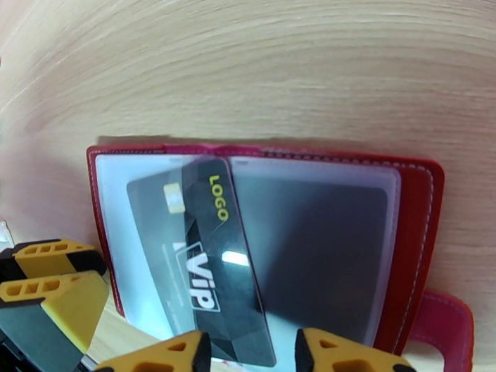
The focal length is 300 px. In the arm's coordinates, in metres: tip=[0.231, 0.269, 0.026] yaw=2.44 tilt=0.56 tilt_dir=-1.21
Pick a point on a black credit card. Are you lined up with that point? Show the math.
Black credit card: pixel (185, 211)
Going straight down, the gripper lands at: (273, 322)
Error right in the picture ≈ -0.036 m
Error up in the picture ≈ 0.038 m
Picture right, in the arm's axes = (cos(yaw), sin(yaw)) = (cos(2.44), sin(2.44)) = (-0.764, 0.645)
Picture up, in the arm's axes = (-sin(yaw), cos(yaw)) = (-0.645, -0.764)
Move = error right * picture right + error up * picture up = -0.036 * (-0.764, 0.645) + 0.038 * (-0.645, -0.764) = (0.003, -0.052) m
Target = tip + move = (0.231, 0.269) + (0.003, -0.052) = (0.234, 0.217) m
Length of the move = sqrt(0.003^2 + (-0.052)^2) = 0.052 m
Lined up (within 0.02 m)? 0.052 >= 0.02, so no
